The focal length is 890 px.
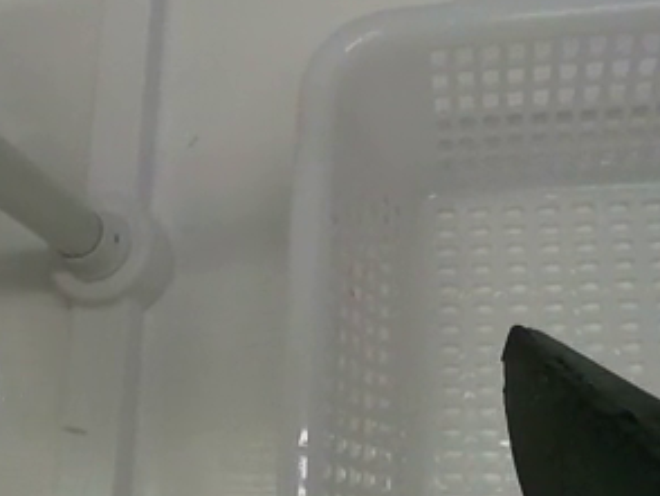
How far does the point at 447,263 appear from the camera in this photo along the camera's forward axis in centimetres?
42.1

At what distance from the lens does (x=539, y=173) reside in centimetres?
41.8

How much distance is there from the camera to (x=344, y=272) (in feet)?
1.129

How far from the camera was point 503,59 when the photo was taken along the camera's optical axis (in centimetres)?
36.1

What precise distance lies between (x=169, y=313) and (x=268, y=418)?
7.4 centimetres

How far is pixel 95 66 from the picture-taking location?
497 millimetres

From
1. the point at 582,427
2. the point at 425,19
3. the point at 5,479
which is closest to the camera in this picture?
the point at 582,427

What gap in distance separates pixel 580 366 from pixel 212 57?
0.395 meters

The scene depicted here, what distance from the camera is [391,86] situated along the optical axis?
0.367 meters

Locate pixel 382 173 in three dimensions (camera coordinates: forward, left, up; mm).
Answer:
(391, -23, 32)

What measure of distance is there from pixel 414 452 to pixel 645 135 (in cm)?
17.1

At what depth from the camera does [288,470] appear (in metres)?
0.299

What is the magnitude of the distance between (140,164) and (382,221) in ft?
0.462

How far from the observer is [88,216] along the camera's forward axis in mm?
403

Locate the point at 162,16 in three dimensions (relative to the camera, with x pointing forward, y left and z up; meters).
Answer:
(0.499, 0.095, 0.132)

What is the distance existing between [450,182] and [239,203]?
0.352ft

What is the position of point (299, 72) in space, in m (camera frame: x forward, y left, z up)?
(0.474, 0.017, 0.094)

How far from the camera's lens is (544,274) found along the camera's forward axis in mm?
412

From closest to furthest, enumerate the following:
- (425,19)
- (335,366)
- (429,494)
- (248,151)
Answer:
(335,366) < (425,19) < (429,494) < (248,151)

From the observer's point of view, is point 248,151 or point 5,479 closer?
point 5,479

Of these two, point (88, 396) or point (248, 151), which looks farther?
point (248, 151)

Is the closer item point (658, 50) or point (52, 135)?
point (658, 50)

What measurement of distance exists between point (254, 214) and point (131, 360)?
9.5 cm
